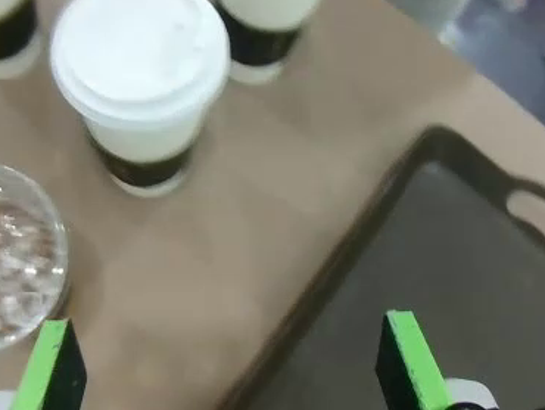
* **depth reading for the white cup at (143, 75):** 23.9 centimetres.
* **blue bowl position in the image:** Not visible.
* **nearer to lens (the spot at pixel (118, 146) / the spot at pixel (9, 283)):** The spot at pixel (9, 283).
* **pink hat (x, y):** Not found.
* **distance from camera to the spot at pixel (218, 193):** 40.7 centimetres.
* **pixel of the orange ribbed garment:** Orange ribbed garment not visible.
